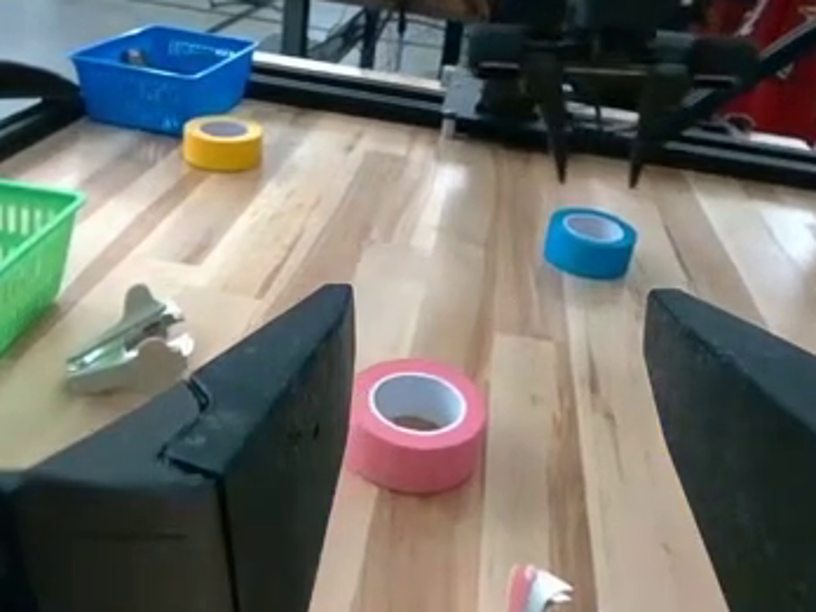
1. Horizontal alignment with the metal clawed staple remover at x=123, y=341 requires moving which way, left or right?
Left
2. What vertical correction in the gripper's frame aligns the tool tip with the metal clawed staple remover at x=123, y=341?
0.129 meters down
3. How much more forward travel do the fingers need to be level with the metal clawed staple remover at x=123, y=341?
About 0.219 meters
